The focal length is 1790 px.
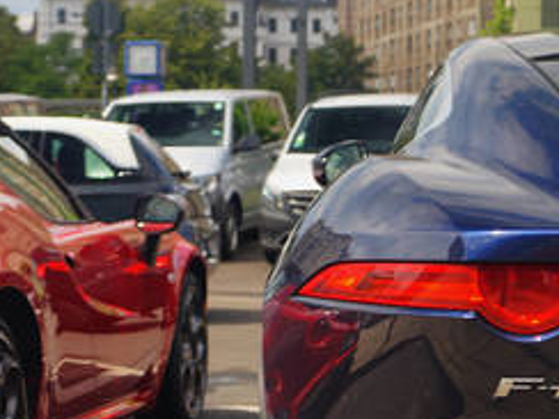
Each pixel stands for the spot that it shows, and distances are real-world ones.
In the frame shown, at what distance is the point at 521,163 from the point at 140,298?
128 inches

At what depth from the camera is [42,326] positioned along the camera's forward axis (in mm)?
5040

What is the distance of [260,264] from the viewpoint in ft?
63.4

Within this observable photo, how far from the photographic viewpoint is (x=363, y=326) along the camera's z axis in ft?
9.90

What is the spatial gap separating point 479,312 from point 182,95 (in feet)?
62.2

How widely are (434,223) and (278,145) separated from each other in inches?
808

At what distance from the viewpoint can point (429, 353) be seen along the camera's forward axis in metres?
2.94

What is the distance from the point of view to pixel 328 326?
307 cm

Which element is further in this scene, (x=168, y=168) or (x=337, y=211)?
(x=168, y=168)

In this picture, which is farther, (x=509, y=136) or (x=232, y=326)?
(x=232, y=326)

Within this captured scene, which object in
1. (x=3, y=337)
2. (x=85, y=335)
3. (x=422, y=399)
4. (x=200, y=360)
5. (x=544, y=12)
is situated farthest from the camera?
(x=544, y=12)

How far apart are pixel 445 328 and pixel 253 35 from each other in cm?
3575

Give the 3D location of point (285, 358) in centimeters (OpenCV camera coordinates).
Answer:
(1, 26, 315)

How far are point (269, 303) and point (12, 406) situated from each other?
1.57 meters

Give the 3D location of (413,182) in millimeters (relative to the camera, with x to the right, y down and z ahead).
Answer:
(245, -50, 3302)

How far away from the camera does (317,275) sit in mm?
3162

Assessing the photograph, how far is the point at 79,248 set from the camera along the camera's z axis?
18.4 ft

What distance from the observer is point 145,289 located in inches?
252

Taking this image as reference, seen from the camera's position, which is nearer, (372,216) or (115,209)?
(372,216)

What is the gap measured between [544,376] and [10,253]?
224 cm

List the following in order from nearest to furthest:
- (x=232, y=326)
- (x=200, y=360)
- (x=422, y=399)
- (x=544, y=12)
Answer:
(x=422, y=399)
(x=200, y=360)
(x=232, y=326)
(x=544, y=12)

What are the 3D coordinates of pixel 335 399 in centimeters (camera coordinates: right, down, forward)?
(10, 32, 304)

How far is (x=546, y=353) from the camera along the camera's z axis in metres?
2.88
